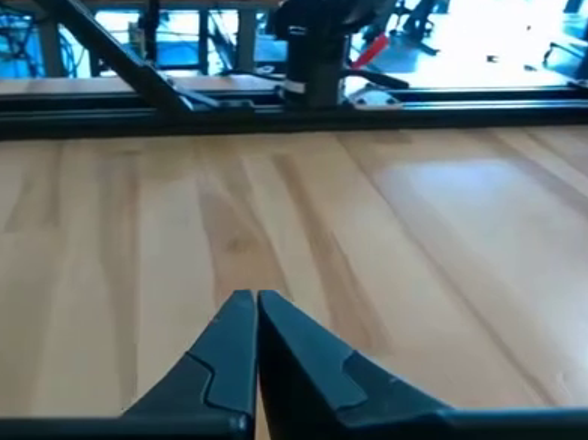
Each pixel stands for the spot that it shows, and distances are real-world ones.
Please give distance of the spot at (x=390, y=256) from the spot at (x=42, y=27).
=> ~1.282 m
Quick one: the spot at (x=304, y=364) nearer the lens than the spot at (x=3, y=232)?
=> yes
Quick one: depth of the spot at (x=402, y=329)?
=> ~0.268 m
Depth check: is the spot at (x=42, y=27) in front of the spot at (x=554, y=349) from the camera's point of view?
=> no
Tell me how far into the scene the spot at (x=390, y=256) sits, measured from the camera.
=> ~0.325 m
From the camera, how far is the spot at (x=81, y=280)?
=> ~0.268 m
